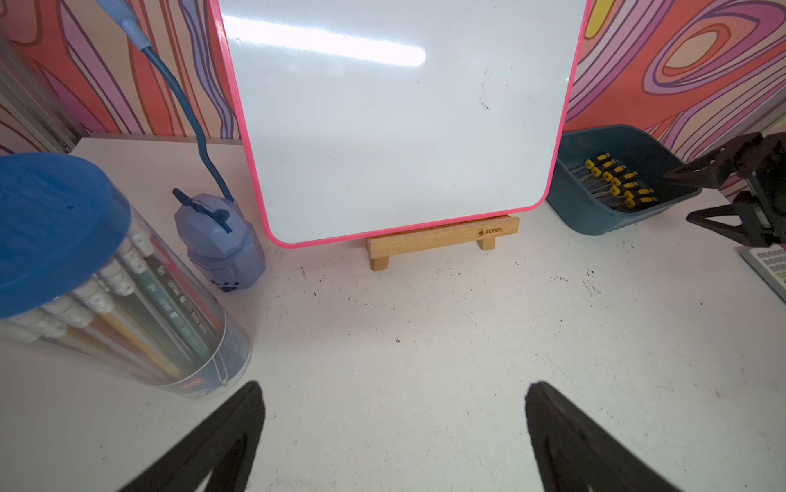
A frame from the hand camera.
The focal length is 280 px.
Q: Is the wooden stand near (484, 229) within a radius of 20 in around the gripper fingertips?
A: yes
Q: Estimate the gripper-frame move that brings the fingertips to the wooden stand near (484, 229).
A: right: 4.2 in, down: 1.9 in and forward: 9.3 in
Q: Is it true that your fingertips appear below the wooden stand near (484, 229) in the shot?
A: yes
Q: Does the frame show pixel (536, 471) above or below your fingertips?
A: below
